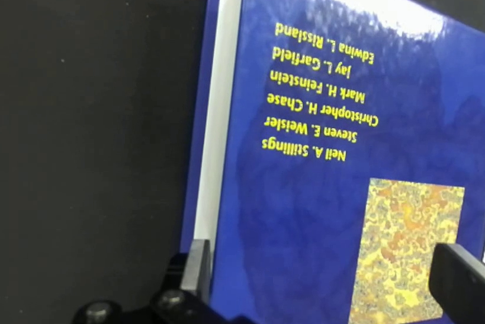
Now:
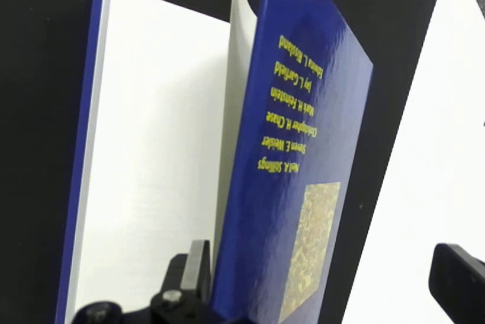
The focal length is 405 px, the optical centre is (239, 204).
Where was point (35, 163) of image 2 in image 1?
[136, 206]
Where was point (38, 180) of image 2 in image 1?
[141, 228]
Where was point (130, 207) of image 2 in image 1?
hidden
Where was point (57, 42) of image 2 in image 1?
[156, 45]
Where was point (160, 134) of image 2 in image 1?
hidden
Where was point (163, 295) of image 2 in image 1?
on the gripper
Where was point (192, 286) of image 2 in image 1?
on the gripper
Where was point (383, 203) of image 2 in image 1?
out of view
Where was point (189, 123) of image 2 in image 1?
hidden
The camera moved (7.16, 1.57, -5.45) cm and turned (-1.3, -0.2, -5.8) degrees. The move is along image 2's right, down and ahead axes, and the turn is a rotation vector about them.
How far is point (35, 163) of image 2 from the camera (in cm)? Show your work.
Match in image 1: (136, 206)
Lens distortion: small
Without the rotation = (136, 206) rotated by (1.3, 0.2, 5.8) degrees = (138, 186)
Disparity in x = 138 - 35 = 103 px
Pixels from centre = 138 - 239 = -101 px
Depth = (focal length × move right - pixels from centre × move ahead) / disparity = (405 × 7.16 - (-101) × (-5.45)) / 103 = (2899.8 - 550.45) / 103 = 2349.35 / 103 = 22.8 cm
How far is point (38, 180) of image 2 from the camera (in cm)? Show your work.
Match in image 1: (141, 228)
Lens distortion: small
Without the rotation = (141, 228) rotated by (1.3, 0.2, 5.8) degrees = (141, 209)
Disparity in x = 141 - 38 = 103 px
Pixels from centre = 141 - 239 = -98 px
Depth = (focal length × move right - pixels from centre × move ahead) / disparity = (405 × 7.16 - (-98) × (-5.45)) / 103 = (2899.8 - 534.1) / 103 = 2365.7 / 103 = 23.0 cm
